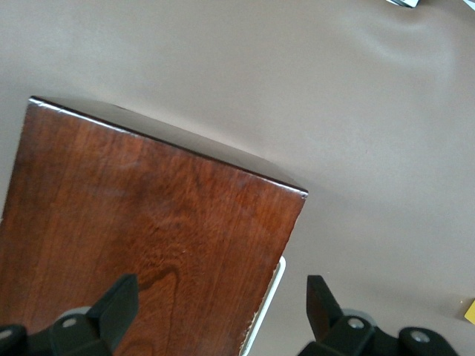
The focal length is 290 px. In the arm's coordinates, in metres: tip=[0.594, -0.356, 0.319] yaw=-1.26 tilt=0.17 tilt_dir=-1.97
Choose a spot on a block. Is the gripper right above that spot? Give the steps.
Block: at (117, 192)
Going straight down, the gripper lands at: (213, 222)
Gap right in the picture ≈ -0.086 m
Gap up in the picture ≈ 0.034 m
Picture right, in the arm's axes = (cos(yaw), sin(yaw)) = (cos(-1.26), sin(-1.26)) = (0.306, -0.952)
Picture up, in the arm's axes = (-sin(yaw), cos(yaw)) = (0.952, 0.306)
Move = gap right × picture right + gap up × picture up = -0.086 × (0.306, -0.952) + 0.034 × (0.952, 0.306) = (0.006, 0.092) m
Goal = tip + move = (0.594, -0.356) + (0.006, 0.092) = (0.600, -0.264) m
Length of the move = √(0.006² + 0.092²) = 0.092 m
Lined up (within 0.02 m)? 0.092 ≥ 0.02, so no
